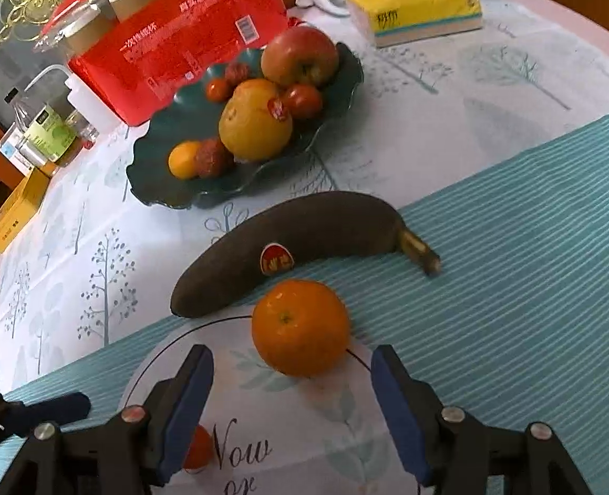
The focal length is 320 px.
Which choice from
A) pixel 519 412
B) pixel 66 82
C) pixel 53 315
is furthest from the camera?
pixel 66 82

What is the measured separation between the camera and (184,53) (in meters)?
0.341

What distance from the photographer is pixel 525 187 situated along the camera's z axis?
0.530 ft

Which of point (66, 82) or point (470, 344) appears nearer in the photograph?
point (470, 344)

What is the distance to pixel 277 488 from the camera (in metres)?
0.125

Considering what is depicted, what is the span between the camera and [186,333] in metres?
0.191

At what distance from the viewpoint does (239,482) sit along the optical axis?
132mm

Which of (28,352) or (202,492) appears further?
(28,352)

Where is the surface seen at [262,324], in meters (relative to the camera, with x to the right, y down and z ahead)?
(-0.018, 0.034, 0.139)

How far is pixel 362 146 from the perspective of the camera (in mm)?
221

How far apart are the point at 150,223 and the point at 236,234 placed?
132 mm

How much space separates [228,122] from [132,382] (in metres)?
0.195

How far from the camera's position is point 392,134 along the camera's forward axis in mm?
218

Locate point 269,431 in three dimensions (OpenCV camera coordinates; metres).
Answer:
(-0.017, 0.093, 0.143)

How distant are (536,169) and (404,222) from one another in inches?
3.97

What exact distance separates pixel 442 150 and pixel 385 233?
87mm

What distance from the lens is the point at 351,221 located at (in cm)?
16.2
